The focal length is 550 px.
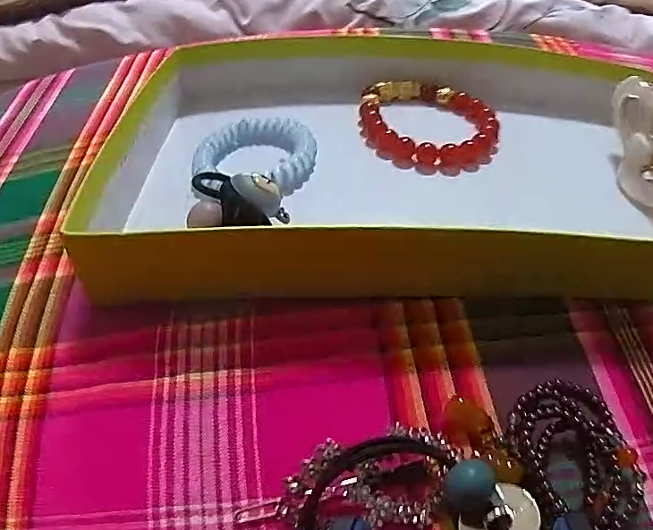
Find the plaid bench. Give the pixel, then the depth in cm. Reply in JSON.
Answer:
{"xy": [113, 457], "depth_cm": 14.5}

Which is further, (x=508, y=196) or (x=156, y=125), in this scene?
(x=156, y=125)

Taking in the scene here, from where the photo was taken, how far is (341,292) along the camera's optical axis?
0.178 m

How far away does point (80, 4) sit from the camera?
0.585 m

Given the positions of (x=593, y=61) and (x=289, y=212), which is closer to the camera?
(x=289, y=212)

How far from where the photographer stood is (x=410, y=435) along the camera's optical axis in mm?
138

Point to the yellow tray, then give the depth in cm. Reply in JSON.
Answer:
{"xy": [435, 277], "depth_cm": 17.2}

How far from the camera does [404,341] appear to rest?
0.169 metres

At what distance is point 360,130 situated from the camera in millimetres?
253

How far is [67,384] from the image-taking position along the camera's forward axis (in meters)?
0.163

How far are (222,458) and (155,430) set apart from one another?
23 mm

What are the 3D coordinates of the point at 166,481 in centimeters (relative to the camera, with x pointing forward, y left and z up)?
(13.9, 4.6, -5.6)

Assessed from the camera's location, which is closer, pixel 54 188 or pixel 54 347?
pixel 54 347

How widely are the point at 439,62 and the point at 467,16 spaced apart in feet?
1.203

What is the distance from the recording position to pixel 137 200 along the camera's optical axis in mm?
226

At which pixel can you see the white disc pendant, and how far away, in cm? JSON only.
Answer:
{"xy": [497, 522], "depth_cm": 11.8}

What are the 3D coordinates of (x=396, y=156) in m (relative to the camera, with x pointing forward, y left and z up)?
(0.234, -0.028, 0.047)

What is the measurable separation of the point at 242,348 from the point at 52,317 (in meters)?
0.077

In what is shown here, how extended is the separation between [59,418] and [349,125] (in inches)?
6.94

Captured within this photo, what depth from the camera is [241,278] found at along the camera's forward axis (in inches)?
6.86
